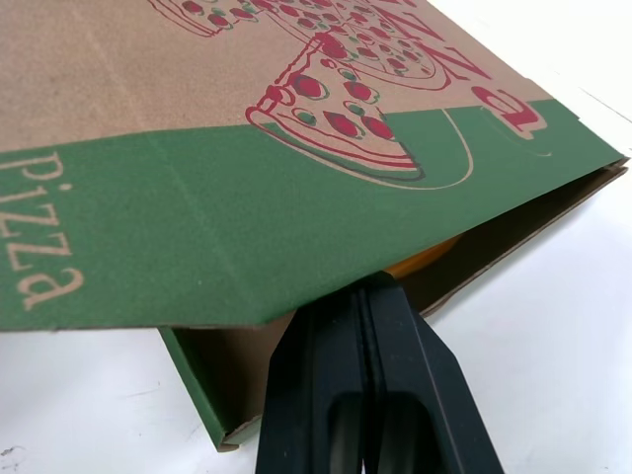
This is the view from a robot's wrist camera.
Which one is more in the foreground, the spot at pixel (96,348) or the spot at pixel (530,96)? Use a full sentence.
In the comparison between the spot at pixel (96,348) and the spot at pixel (530,96), the closer to the camera is the spot at pixel (96,348).
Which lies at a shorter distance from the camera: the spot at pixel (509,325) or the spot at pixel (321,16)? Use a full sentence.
The nearer to the camera, of the spot at pixel (509,325) and the spot at pixel (321,16), is the spot at pixel (321,16).
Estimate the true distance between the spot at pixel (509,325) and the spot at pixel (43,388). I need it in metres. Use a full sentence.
distance from the spot at pixel (509,325) to the spot at pixel (43,388) is roughly 0.21 meters
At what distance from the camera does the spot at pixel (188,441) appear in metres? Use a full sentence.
In this image, the depth of the spot at pixel (188,441) is roughly 0.15 meters.
